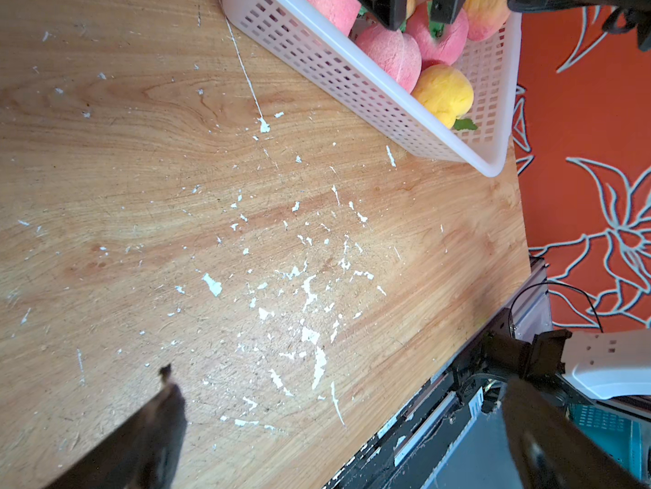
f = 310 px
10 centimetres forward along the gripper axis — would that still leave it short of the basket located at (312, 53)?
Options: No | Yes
Yes
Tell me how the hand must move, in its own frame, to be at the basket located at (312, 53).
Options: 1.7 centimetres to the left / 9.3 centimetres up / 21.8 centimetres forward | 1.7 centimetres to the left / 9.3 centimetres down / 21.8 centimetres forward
1.7 centimetres to the left / 9.3 centimetres up / 21.8 centimetres forward
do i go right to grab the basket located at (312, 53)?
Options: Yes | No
No
